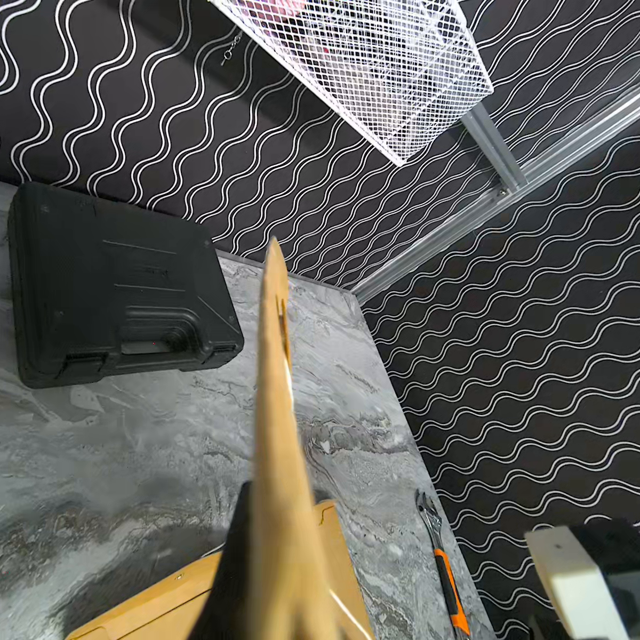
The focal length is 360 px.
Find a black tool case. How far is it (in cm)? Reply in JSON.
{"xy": [120, 294], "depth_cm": 35.7}
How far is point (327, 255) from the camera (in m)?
0.770
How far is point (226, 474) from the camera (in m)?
0.413
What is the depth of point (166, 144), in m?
0.455
